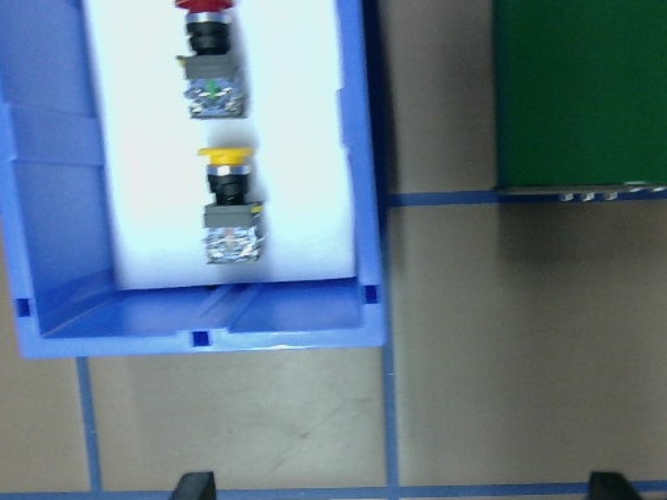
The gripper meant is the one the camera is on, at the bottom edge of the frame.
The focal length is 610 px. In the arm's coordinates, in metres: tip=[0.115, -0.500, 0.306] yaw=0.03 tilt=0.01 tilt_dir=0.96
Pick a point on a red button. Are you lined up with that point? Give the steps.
Red button: at (209, 59)
Where the gripper would land: (383, 337)
Gap right in the image ~ -0.104 m
Gap up in the image ~ 0.165 m
Image right, in the arm's axes = (cos(yaw), sin(yaw)) = (cos(0.03), sin(0.03)) = (1.000, 0.030)
Image up, in the arm's axes = (-sin(yaw), cos(yaw)) = (-0.030, 1.000)
Move = gap right * image right + gap up * image up = -0.104 * (1.000, 0.030) + 0.165 * (-0.030, 1.000) = (-0.109, 0.162) m
Goal = tip + move = (0.115, -0.500) + (-0.109, 0.162) = (0.006, -0.338) m
Length of the move = sqrt((-0.109)**2 + 0.162**2) = 0.195 m
Lined up (within 0.02 m)? 0.195 >= 0.02, so no
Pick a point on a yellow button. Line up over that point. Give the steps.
Yellow button: at (228, 198)
Where the gripper would land: (383, 337)
Gap right in the image ~ -0.099 m
Gap up in the image ~ 0.078 m
Image right, in the arm's axes = (cos(yaw), sin(yaw)) = (cos(0.03), sin(0.03)) = (1.000, 0.030)
Image up, in the arm's axes = (-sin(yaw), cos(yaw)) = (-0.030, 1.000)
Move = gap right * image right + gap up * image up = -0.099 * (1.000, 0.030) + 0.078 * (-0.030, 1.000) = (-0.101, 0.075) m
Goal = tip + move = (0.115, -0.500) + (-0.101, 0.075) = (0.014, -0.425) m
Length of the move = sqrt((-0.101)**2 + 0.075**2) = 0.126 m
Lined up to begin with (within 0.02 m)? 0.126 >= 0.02, so no
